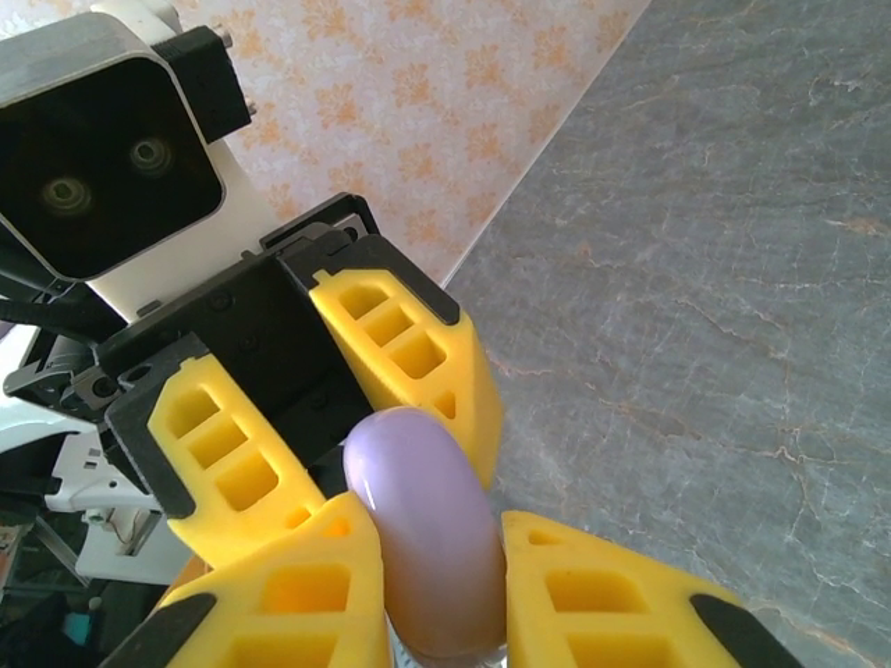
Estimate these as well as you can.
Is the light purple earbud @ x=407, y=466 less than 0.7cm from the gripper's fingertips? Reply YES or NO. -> NO
